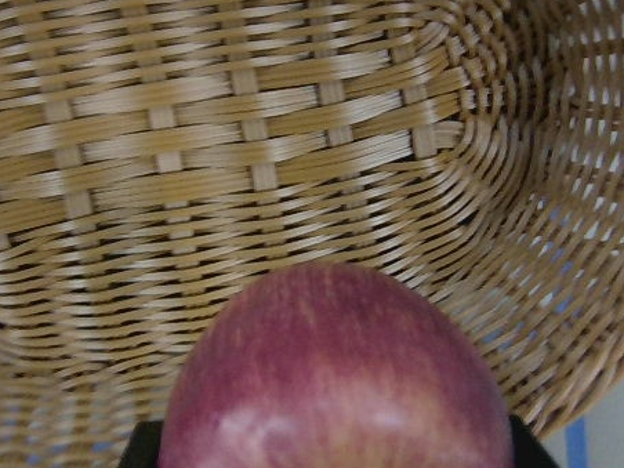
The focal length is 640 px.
Query: What is the distance between the camera and the spot at pixel column 602, row 416, in centimeters?
Result: 31.5
Query: Give me the range from the camera to the spot at pixel column 381, row 463. (in centimeters)
Result: 10.9
Query: Compute the depth of the spot at pixel column 511, row 123 in camera coordinates. (in centimeters)
Result: 25.9
Query: How far does the camera sit from the spot at pixel column 501, row 385, in centimeters?
Result: 23.8
Query: what is distance between the spot at pixel column 602, row 416 and the spot at pixel column 315, row 285
(in centimeters)
Result: 23.5
